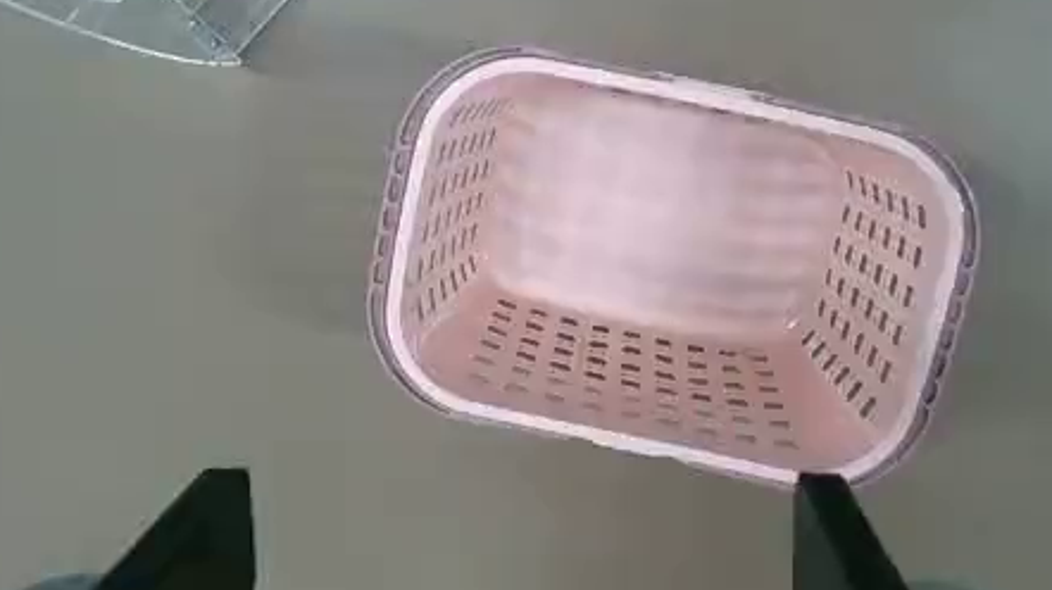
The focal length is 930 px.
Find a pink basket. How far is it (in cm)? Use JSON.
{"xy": [703, 274], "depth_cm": 64.7}
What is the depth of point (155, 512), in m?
0.698
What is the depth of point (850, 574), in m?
0.109
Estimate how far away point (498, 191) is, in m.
0.639
